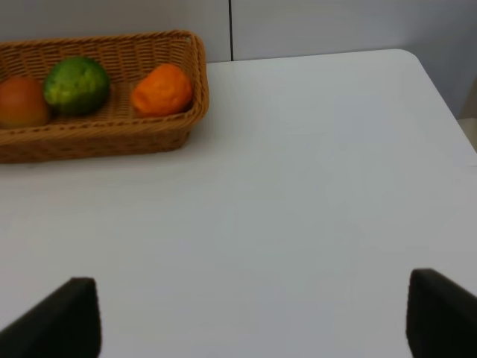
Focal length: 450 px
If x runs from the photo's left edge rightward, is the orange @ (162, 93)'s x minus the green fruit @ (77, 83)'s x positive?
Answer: yes
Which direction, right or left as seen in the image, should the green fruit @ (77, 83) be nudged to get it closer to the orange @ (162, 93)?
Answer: right
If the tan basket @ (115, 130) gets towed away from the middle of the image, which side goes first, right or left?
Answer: left
